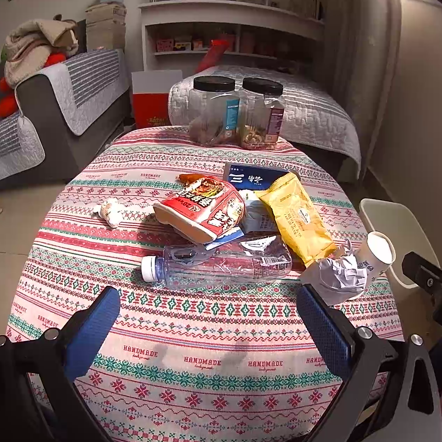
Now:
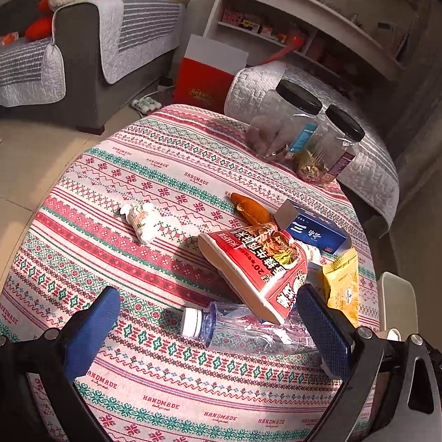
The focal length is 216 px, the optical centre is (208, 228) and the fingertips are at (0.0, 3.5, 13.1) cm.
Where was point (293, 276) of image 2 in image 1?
[224, 204]
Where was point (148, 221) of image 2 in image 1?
[112, 210]
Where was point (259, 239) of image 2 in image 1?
[189, 188]
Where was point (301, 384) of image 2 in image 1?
[290, 318]
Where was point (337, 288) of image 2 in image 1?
[282, 208]
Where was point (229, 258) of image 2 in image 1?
[168, 207]
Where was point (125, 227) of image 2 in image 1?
[100, 221]
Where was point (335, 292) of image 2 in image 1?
[282, 212]
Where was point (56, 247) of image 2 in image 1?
[52, 249]
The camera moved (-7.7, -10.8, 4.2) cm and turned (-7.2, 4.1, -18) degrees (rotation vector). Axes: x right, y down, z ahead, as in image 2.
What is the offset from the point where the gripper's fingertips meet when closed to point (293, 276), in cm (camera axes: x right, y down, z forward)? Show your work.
Same point in image 1: (224, 204)
Lens distortion: small
With the camera's turn undone = (224, 204) rotated by (7.2, -4.1, 18) degrees = (220, 180)
Shift in y = 180 − 276 = -96 px
Pixels from centre = 180 − 228 = -48 px
Depth = (focal length × move down − pixels from centre × move ahead) ÷ shift = (216 × (-10.8) − (-48) × 4.2) ÷ (-96) = (-2332.8 − (-201.6)) ÷ (-96) = -2131.2 ÷ (-96) = 22.2 cm
Right of the camera ≈ 9.4 cm
Down from the camera ≈ 5.3 cm
Offset = (right, down, depth) − fingertips = (9.4, 5.3, 22.2) − (0.0, 3.5, 13.1) = (9.4, 1.8, 9.1) cm
Between the fingers? no
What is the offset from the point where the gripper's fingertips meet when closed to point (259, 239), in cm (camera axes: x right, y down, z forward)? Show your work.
Same point in image 1: (189, 188)
Lens distortion: small
With the camera's turn undone = (189, 188) rotated by (7.2, -4.1, 18) degrees = (191, 153)
Shift in y = 153 − 239 = -86 px
Pixels from centre = 153 − 228 = -75 px
Depth = (focal length × move down − pixels from centre × move ahead) ÷ shift = (216 × (-10.8) − (-75) × 4.2) ÷ (-86) = (-2332.8 − (-315)) ÷ (-86) = -2017.8 ÷ (-86) = 23.5 cm
Right of the camera = (x − centre x) × depth ÷ focal length = (259 − 208) × 23.5 ÷ 216 = 5.5 cm
Down from the camera = (y − centre y) × depth ÷ focal length = (239 − 228) × 23.5 ÷ 216 = 1.2 cm
Offset = (right, down, depth) − fingertips = (5.5, 1.2, 23.5) − (0.0, 3.5, 13.1) = (5.5, -2.3, 10.4) cm
Between the fingers? no
